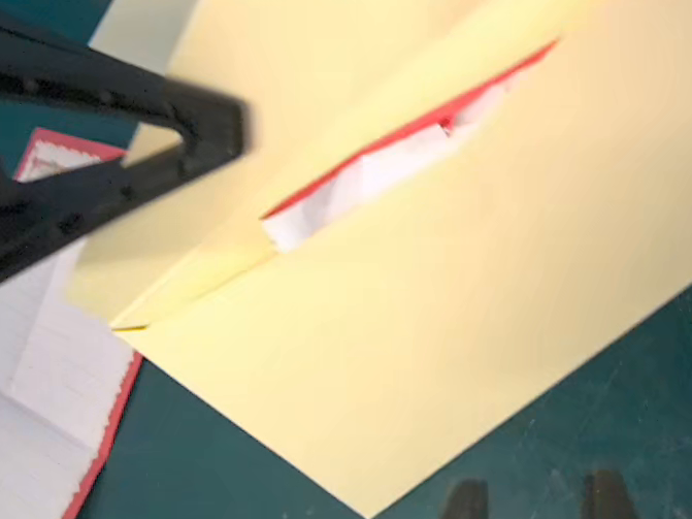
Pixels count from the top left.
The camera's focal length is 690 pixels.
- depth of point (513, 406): 23.8 centimeters
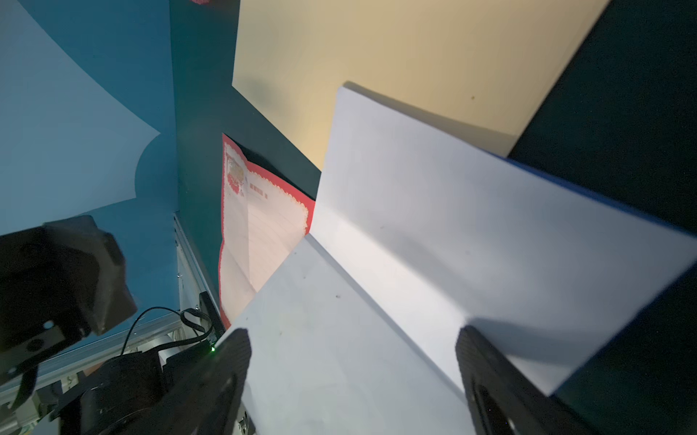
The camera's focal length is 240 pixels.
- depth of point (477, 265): 9.0 centimeters
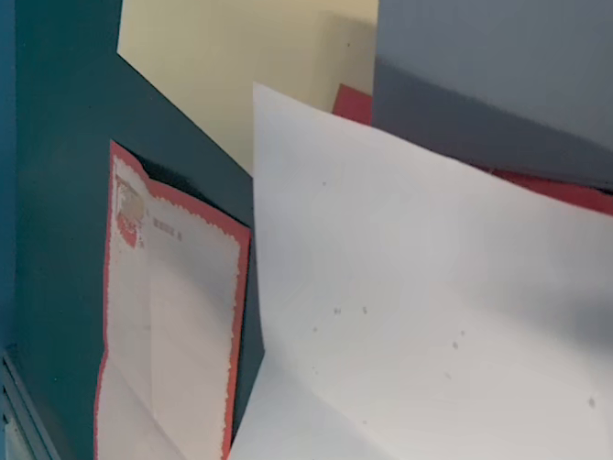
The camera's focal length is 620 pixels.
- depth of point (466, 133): 14.5 centimeters
